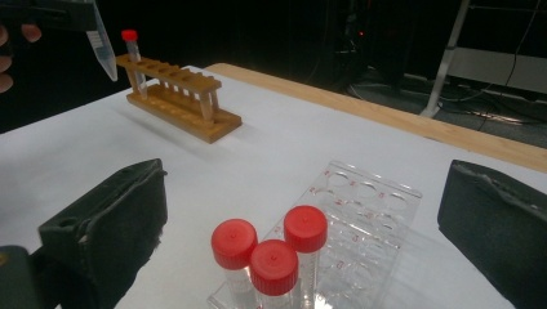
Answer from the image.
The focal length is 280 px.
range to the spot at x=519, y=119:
155.0 cm.
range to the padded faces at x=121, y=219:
6.7 cm.
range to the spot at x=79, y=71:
92.6 cm.
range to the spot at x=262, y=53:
165.7 cm.
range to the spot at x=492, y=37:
154.0 cm.
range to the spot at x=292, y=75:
166.9 cm.
